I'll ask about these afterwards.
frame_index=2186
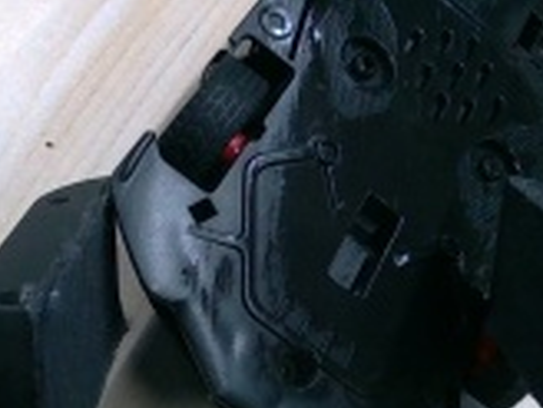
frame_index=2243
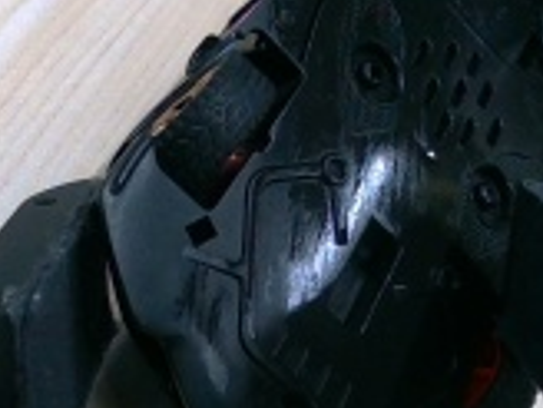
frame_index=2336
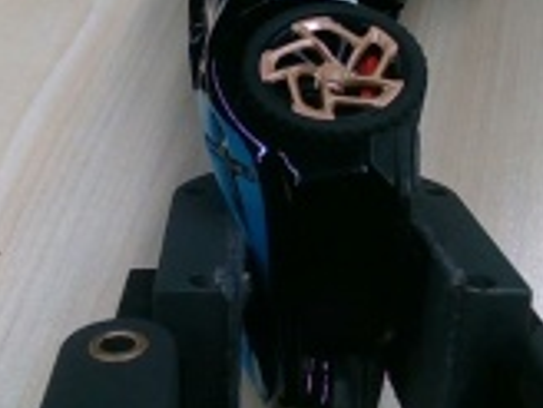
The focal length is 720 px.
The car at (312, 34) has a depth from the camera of 7.2 centimetres.
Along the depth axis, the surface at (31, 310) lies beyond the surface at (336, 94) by 6.7 centimetres.
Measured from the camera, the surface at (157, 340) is 7.0 centimetres away.
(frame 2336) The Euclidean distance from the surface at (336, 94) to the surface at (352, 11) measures 0.9 centimetres.
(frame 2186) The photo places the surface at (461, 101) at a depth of 10.4 centimetres.
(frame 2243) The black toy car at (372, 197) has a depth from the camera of 9.0 centimetres.
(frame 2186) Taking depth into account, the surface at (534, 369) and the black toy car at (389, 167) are 3.1 centimetres apart.
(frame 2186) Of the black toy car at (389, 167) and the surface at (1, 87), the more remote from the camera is the surface at (1, 87).
